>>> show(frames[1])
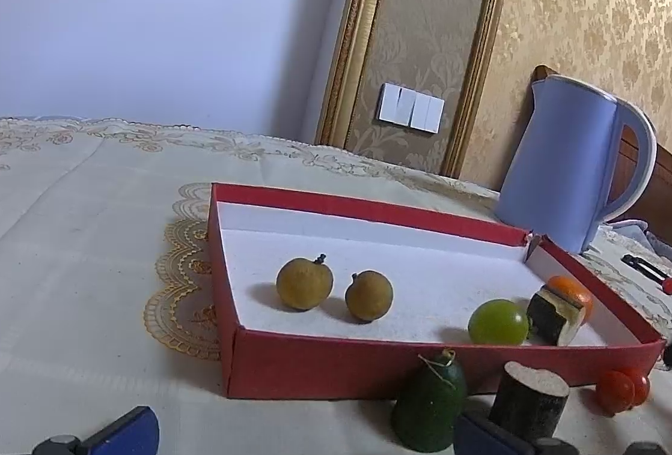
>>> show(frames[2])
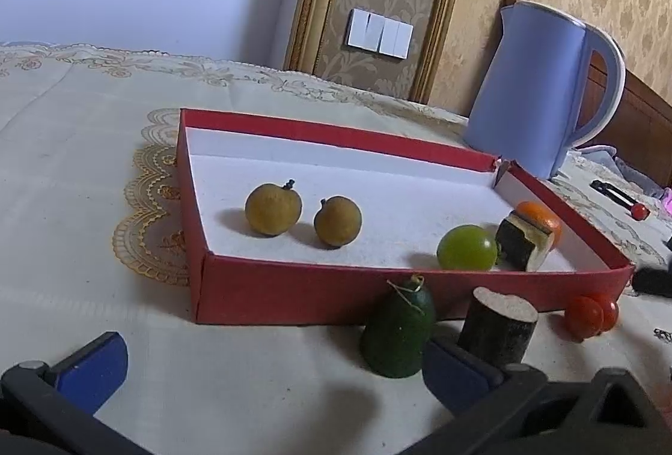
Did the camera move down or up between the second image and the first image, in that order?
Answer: up
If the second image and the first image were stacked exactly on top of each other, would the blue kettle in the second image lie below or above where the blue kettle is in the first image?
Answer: above
